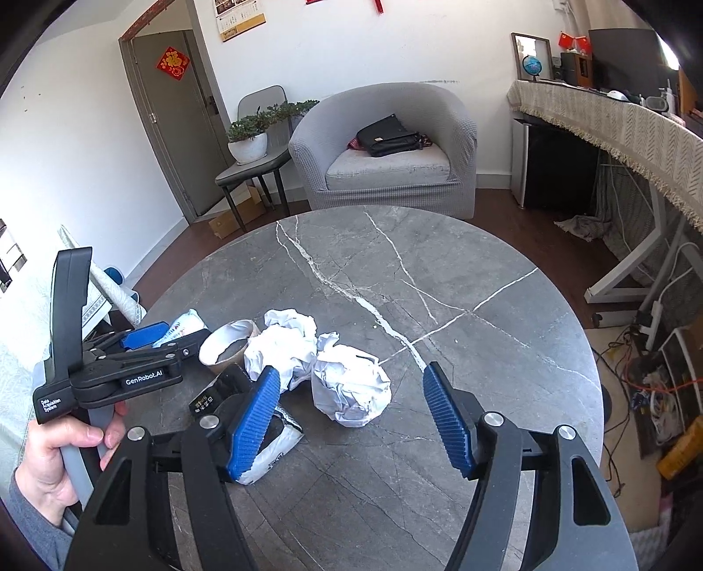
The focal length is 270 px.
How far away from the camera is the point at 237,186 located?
2.55 meters

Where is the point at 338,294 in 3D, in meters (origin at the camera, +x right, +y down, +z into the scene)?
(-0.011, -0.002, 0.240)

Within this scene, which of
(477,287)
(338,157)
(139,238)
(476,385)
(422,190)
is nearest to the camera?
(476,385)

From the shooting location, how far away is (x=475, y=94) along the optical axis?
3.356 ft

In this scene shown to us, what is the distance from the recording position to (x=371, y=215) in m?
0.33

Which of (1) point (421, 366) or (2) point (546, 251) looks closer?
(1) point (421, 366)

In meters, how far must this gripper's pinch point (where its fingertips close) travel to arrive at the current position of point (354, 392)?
0.01

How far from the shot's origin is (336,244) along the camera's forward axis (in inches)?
11.75

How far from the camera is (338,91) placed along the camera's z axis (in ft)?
3.86

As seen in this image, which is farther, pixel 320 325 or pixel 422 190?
pixel 422 190

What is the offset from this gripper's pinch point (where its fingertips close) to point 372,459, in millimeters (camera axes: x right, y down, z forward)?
(11, 57, 5)

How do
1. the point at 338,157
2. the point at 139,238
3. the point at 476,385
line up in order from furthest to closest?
the point at 139,238 > the point at 338,157 > the point at 476,385

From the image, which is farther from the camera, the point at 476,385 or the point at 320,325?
the point at 320,325

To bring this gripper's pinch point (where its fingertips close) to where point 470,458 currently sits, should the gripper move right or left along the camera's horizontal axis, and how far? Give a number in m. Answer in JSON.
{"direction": "right", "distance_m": 0.032}

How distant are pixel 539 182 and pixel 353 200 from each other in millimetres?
975

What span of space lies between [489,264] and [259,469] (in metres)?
0.24

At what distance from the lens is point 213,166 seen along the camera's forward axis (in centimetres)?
219.2

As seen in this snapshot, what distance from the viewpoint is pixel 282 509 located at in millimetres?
118

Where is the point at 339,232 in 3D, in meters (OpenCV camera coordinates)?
(-0.014, -0.076, 0.316)

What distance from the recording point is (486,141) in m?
1.20

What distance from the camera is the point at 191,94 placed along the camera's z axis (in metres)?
1.67

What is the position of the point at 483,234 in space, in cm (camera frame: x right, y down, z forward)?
(14.1, -6.6, 25.9)

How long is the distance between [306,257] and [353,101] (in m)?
1.24

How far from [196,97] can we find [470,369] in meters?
2.96

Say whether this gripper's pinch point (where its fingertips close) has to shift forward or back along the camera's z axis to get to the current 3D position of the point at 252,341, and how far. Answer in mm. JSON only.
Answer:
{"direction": "forward", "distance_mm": 43}

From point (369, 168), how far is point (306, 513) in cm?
100.6

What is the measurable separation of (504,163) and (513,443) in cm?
167.9
